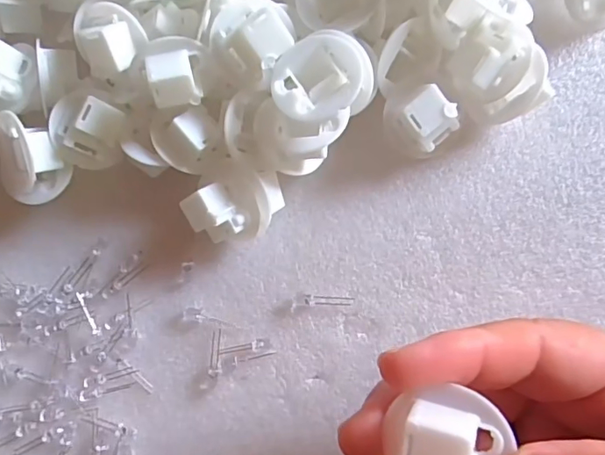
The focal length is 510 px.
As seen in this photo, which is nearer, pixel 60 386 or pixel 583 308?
pixel 583 308

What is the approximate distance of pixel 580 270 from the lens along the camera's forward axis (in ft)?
0.658

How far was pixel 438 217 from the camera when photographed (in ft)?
0.689

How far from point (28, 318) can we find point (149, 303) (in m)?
0.056

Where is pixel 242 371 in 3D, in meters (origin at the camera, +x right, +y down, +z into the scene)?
(-0.026, 0.061, 0.216)

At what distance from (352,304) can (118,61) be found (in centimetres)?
13.3

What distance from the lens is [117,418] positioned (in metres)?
0.221

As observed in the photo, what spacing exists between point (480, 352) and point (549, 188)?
0.103m

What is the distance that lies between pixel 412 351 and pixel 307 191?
10.5cm

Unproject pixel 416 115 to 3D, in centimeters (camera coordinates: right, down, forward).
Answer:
(4.3, -4.2, 19.3)

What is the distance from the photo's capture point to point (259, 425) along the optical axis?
0.702 feet

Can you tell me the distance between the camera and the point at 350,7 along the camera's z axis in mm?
192

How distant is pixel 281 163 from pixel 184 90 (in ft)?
0.150

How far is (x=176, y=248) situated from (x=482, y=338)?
13.8 centimetres

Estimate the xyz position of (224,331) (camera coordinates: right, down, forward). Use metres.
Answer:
(-0.034, 0.044, 0.218)

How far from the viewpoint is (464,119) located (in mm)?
208

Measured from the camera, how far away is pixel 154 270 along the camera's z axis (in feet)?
0.736

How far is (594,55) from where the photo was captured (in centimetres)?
20.7

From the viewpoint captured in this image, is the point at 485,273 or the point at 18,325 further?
the point at 18,325

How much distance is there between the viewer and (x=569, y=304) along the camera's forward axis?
0.201m
